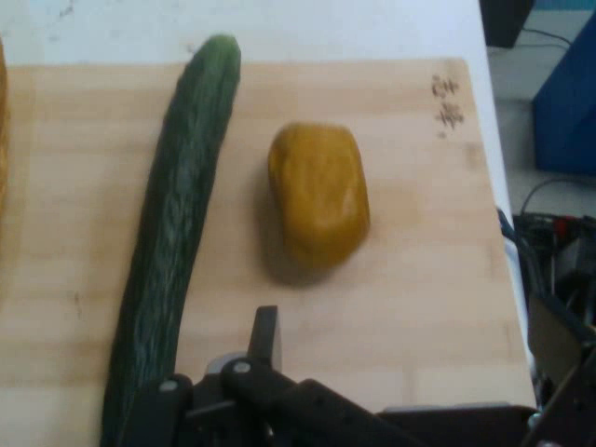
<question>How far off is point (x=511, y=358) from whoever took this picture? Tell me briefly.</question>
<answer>Point (x=511, y=358) appears at a camera distance of 33.6 cm.</answer>
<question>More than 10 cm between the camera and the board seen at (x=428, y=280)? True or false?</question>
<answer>True</answer>
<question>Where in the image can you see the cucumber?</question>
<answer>(x=172, y=242)</answer>
